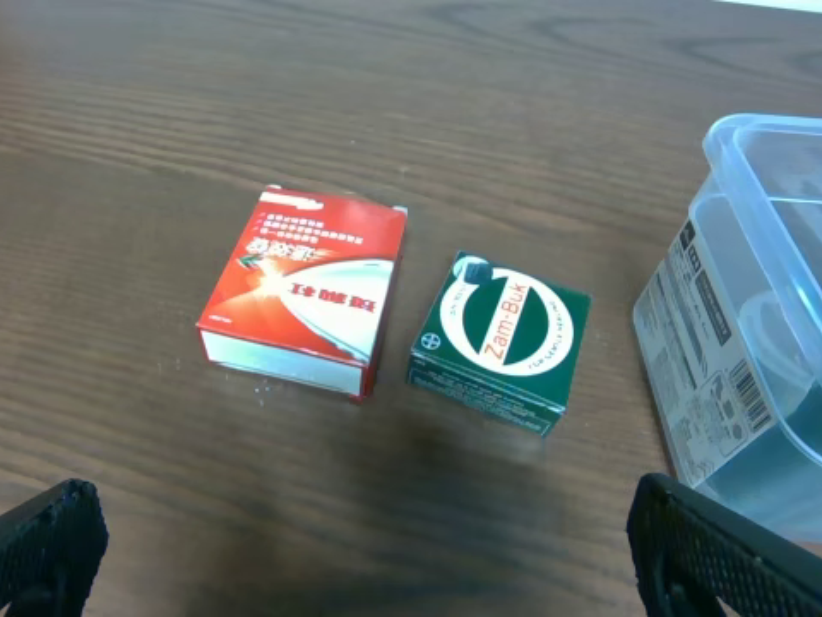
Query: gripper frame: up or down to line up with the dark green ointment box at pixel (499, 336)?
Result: down
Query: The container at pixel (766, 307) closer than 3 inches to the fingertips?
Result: no
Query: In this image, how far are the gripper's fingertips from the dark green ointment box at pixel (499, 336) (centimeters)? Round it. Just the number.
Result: 15
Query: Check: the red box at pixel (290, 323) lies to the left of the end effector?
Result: yes
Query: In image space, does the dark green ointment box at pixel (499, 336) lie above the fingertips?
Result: yes
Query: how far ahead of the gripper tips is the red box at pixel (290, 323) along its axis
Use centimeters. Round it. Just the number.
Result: 13
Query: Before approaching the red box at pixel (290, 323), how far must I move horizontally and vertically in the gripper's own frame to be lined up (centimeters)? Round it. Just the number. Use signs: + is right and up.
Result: (-2, -3)
